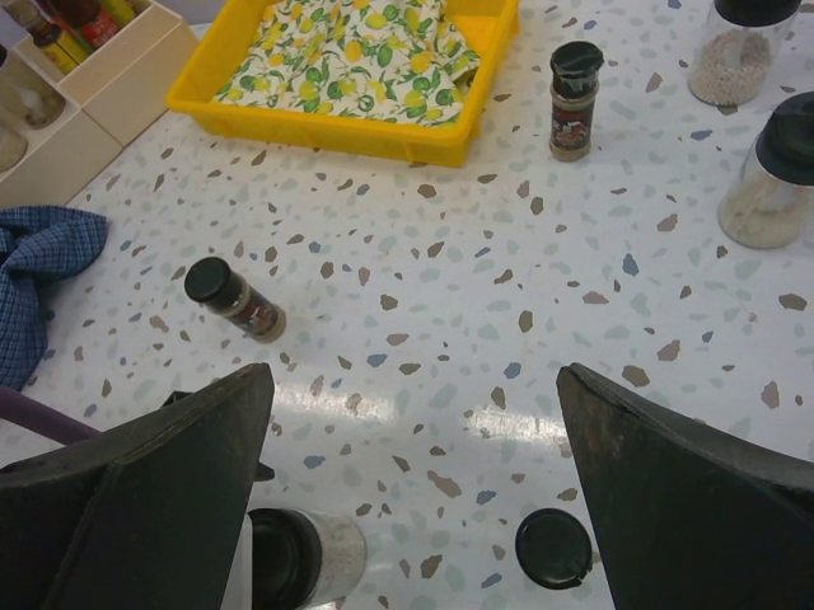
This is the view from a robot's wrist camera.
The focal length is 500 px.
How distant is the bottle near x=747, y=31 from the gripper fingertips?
44.9 centimetres.
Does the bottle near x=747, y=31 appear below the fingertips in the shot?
No.
